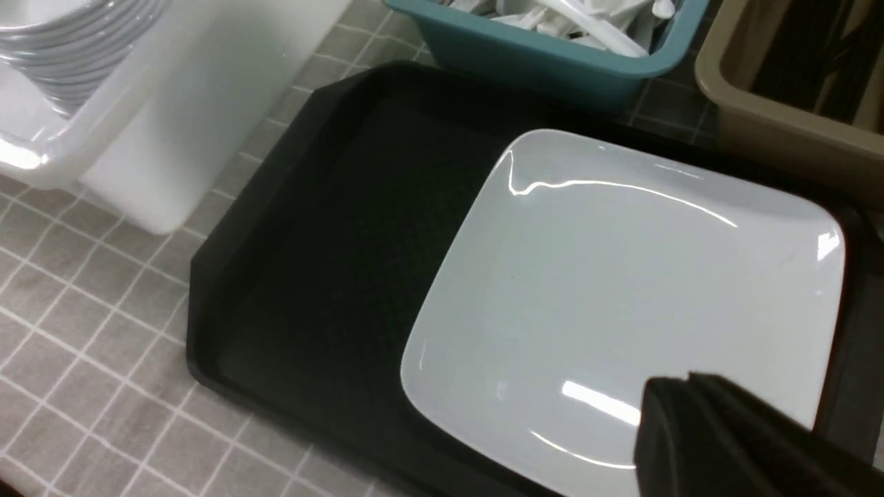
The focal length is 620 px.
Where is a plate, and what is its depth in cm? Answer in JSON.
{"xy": [621, 290], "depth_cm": 42.6}
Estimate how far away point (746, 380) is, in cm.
39.1
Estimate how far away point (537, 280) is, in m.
0.436
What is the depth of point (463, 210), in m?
0.472
